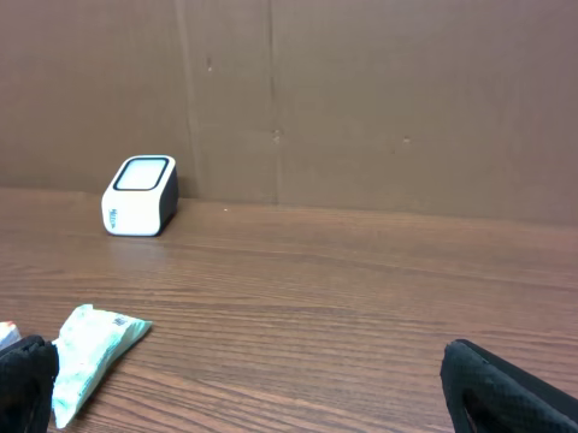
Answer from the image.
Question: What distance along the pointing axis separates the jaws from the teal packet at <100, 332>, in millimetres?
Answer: 199 mm

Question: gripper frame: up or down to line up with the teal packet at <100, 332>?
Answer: down

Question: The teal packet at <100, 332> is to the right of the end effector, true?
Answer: no

